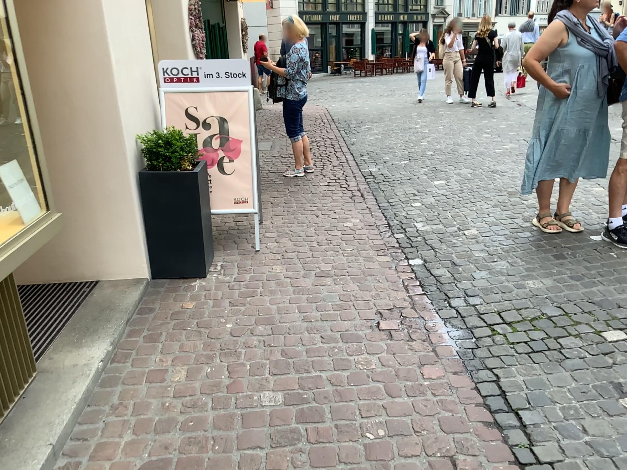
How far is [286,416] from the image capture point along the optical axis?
83.0 inches

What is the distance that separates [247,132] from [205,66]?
57cm

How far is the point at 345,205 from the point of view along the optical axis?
4828 millimetres

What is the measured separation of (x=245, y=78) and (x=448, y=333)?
2263 mm

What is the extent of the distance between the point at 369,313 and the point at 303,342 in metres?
0.47

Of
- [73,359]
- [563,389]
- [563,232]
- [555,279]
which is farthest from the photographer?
[563,232]

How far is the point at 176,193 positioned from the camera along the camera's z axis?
319 cm

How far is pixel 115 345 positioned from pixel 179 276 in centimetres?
81

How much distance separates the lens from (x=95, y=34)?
280cm

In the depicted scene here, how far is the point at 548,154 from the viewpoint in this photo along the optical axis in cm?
357

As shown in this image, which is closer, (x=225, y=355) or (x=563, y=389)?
(x=563, y=389)

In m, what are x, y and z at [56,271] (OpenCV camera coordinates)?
(-1.56, 0.23, 3.23)

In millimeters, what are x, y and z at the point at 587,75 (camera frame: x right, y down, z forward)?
(1777, -1013, 3318)

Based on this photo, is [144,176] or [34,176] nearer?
[34,176]

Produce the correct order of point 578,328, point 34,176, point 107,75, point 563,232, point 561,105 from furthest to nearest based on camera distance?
point 563,232
point 561,105
point 107,75
point 578,328
point 34,176

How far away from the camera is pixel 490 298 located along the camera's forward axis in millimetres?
2979

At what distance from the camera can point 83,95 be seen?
2912mm

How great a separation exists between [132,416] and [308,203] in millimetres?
3057

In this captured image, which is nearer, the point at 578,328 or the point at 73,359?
the point at 73,359

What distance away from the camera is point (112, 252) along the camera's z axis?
127 inches

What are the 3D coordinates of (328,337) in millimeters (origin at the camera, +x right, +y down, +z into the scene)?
(103, 525, 2672)

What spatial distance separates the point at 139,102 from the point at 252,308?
1.50 metres

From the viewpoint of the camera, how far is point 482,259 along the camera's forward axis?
137 inches
